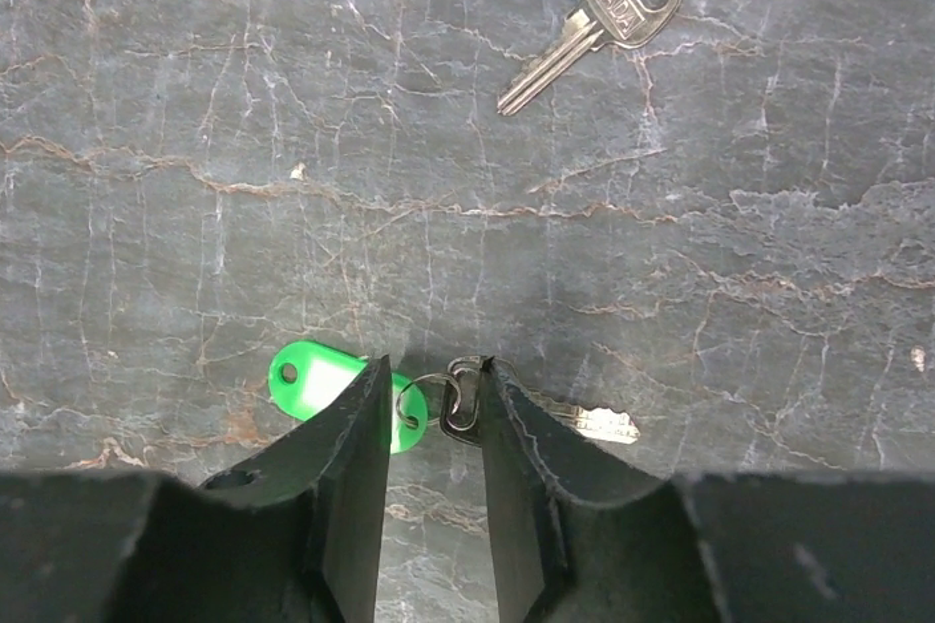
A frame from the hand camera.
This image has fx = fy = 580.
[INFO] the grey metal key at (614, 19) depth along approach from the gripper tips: 0.068 meters
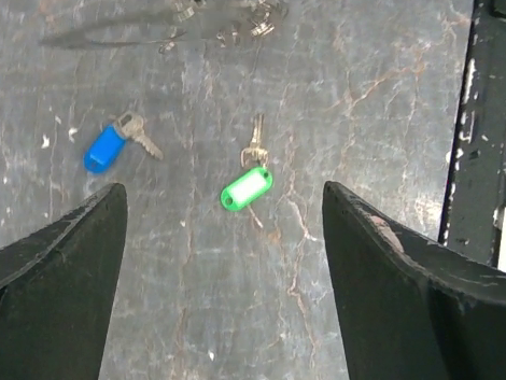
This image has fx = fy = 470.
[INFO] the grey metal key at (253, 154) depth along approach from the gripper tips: 0.165 meters
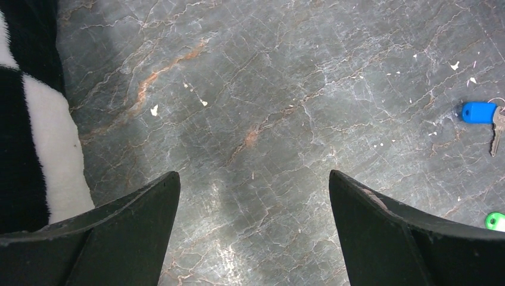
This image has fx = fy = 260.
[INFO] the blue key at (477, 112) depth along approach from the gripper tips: 0.111 meters
